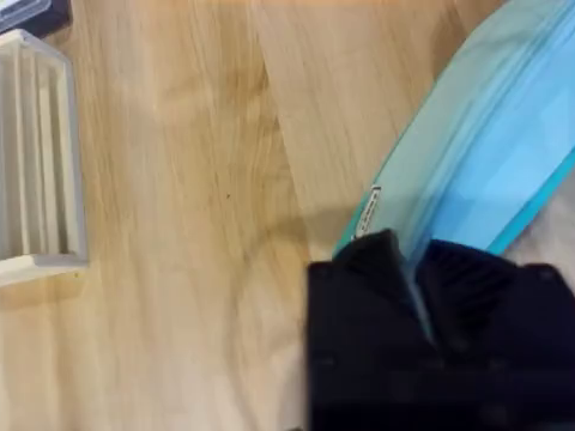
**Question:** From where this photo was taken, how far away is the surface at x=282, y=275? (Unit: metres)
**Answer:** 0.300 m

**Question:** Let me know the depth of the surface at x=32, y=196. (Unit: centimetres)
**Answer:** 33.2 cm

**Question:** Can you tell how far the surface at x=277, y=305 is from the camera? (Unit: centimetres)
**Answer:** 29.7 cm

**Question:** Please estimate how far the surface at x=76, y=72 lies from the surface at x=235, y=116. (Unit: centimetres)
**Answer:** 16.5 cm

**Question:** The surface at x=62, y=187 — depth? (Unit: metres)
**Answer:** 0.357 m

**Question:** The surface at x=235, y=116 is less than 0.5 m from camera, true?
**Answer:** yes

